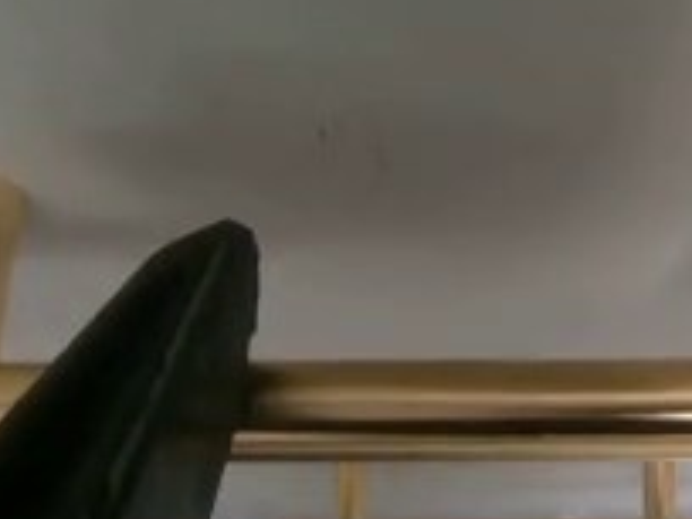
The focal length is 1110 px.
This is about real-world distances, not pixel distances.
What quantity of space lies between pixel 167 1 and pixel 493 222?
0.054 metres

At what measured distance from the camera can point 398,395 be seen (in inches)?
5.35

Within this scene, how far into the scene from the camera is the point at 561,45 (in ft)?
0.415

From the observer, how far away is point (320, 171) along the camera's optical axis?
0.151 m

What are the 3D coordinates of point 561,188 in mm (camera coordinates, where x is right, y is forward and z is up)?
(29, 150, 10)

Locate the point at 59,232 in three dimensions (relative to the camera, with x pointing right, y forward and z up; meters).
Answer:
(-0.039, 0.173, 0.004)

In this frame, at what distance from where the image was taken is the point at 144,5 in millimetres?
128

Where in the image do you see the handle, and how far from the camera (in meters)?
(612, 408), 0.131 meters

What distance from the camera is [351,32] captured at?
0.128 metres

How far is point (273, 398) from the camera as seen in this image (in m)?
0.138

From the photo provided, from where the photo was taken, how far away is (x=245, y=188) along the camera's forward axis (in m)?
0.157

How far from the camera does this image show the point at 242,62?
0.134 metres
